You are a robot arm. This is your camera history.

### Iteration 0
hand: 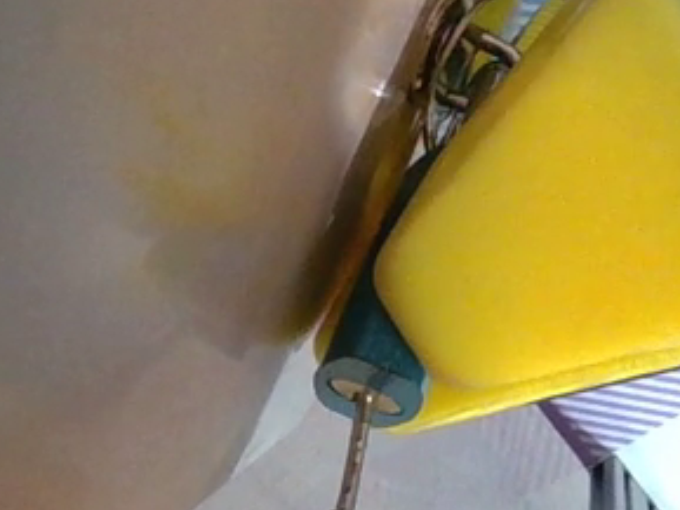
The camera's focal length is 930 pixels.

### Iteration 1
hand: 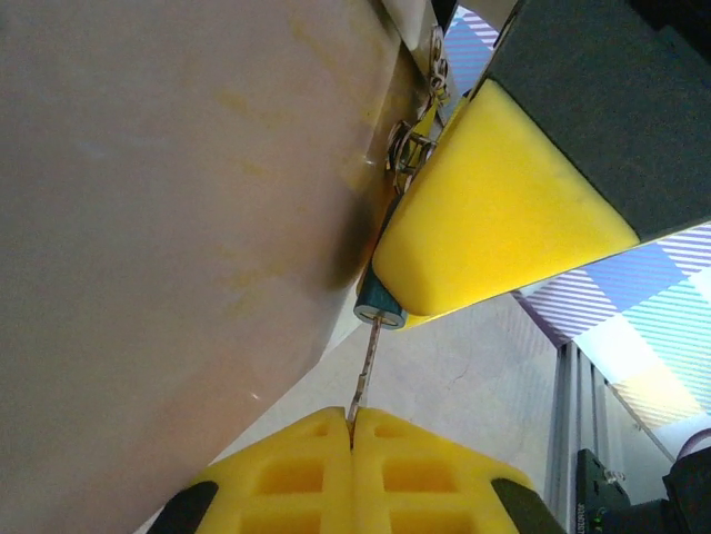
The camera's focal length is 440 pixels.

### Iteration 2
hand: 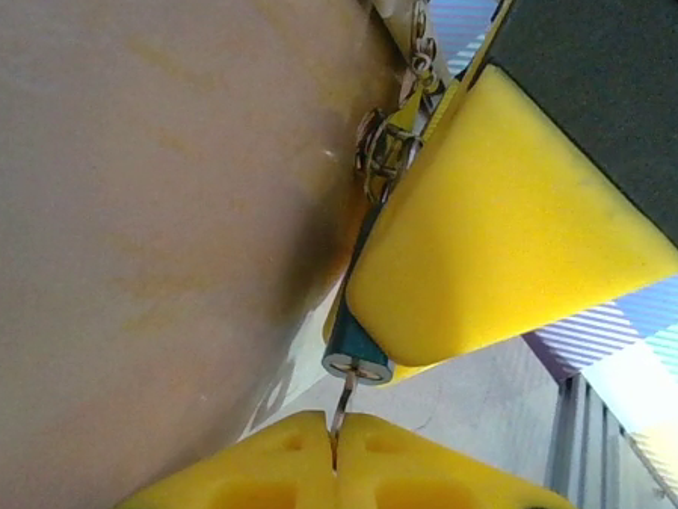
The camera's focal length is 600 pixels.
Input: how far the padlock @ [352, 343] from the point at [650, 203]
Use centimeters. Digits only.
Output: 4.4
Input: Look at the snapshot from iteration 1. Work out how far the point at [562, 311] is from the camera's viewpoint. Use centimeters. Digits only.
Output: 62.8
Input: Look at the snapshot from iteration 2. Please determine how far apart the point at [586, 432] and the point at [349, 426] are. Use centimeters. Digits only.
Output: 56.8
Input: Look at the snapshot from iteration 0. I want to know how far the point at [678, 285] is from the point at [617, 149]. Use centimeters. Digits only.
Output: 1.3
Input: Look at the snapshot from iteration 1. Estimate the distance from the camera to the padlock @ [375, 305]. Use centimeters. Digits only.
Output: 8.9
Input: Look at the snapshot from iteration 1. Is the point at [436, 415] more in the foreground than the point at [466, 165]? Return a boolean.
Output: false
